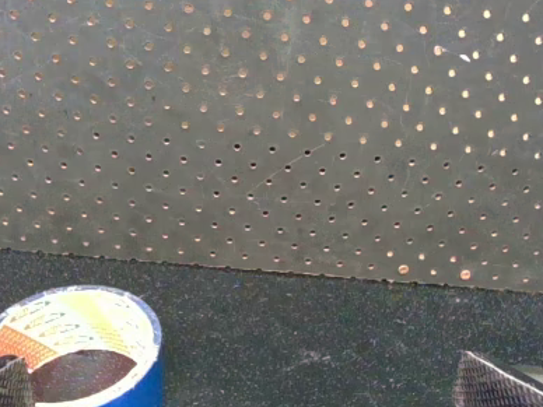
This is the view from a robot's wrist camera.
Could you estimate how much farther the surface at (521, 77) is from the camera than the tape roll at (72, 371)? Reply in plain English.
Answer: Depth difference is 0.042 metres.
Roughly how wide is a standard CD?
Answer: About 12 cm
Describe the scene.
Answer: A grey panel full of small holes fills the upper part of the view, above a dark speckled surface. A round blue-edged object with a pale, printed inner side is at the lower left. Parts of textured gripper fingers show at the bottom corners.
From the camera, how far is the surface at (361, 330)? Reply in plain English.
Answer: I'd estimate 0.330 metres.
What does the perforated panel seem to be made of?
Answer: Possibly metal
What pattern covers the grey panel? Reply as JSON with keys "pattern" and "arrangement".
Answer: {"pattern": "small round holes", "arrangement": "staggered rows"}
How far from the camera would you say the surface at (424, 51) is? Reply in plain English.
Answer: Roughly 0.308 metres from the viewpoint.
